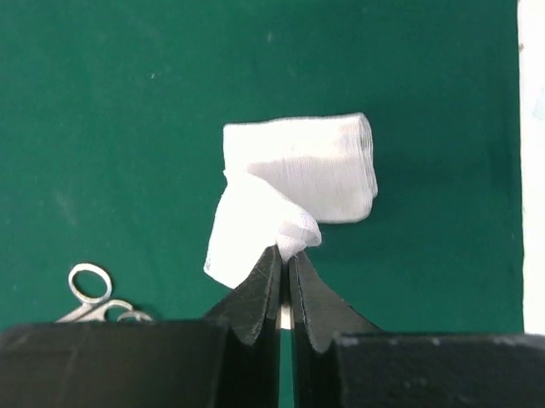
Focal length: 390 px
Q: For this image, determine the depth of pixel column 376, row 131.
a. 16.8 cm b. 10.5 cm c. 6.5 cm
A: a
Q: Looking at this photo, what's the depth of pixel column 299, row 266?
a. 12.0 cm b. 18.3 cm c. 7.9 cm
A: a
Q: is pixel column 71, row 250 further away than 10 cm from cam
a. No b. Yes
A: b
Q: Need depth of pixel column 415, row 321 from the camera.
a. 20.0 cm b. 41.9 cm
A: a
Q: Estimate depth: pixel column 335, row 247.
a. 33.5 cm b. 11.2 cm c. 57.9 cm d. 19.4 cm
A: d
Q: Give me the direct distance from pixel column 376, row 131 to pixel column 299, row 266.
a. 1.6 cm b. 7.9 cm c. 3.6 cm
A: b
